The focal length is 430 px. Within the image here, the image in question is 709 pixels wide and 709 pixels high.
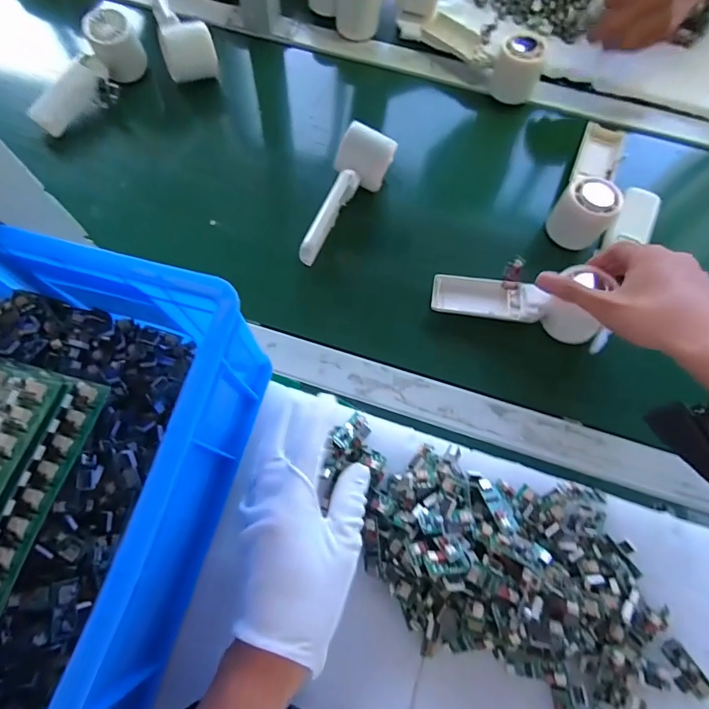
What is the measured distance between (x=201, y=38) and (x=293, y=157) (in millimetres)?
293

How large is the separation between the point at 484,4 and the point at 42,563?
2.606 ft

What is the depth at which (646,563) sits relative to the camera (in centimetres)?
33.4

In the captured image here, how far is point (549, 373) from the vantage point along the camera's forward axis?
447 mm

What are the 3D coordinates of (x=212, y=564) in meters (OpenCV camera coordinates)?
(-0.109, 0.162, 0.323)

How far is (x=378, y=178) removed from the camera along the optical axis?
474 mm

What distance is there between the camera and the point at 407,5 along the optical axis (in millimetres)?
588

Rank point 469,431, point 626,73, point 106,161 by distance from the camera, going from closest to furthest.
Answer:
point 469,431 → point 106,161 → point 626,73

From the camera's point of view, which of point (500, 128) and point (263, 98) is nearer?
point (500, 128)

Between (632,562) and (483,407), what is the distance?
0.160m

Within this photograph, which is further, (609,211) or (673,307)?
(609,211)

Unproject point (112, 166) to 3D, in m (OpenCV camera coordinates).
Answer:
(-0.293, -0.227, 0.507)

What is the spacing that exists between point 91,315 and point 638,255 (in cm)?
45.7

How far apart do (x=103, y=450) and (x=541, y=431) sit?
1.205 ft

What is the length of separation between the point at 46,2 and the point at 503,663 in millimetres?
1186

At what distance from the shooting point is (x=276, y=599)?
0.796 feet

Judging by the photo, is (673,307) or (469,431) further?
(469,431)

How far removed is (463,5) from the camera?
59.8 centimetres

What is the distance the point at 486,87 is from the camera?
0.567 meters

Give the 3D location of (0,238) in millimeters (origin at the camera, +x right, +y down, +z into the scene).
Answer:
(-235, -77, 276)

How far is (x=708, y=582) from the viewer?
0.336 m

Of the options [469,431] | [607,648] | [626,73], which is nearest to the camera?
[607,648]

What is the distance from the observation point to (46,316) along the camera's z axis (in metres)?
0.348
